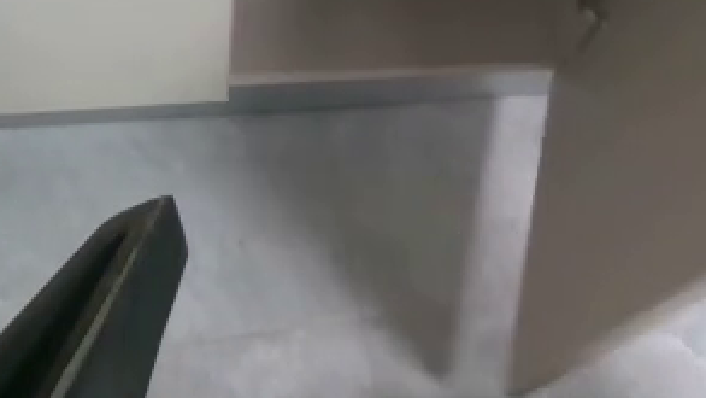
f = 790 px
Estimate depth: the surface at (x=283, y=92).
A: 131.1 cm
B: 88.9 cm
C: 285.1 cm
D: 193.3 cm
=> B: 88.9 cm
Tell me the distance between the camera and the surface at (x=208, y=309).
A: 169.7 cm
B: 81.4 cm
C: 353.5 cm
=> B: 81.4 cm
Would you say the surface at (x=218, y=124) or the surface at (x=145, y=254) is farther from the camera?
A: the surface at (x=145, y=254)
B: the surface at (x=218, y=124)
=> B: the surface at (x=218, y=124)
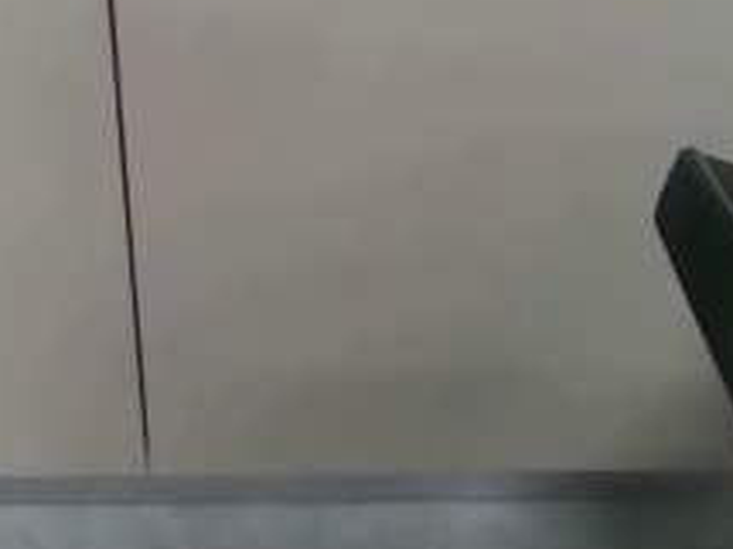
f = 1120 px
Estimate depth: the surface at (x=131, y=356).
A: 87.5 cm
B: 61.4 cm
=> B: 61.4 cm
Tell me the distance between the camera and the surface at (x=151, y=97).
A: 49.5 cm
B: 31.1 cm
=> A: 49.5 cm
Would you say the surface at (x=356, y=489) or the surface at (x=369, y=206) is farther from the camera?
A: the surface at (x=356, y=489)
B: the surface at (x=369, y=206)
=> A: the surface at (x=356, y=489)
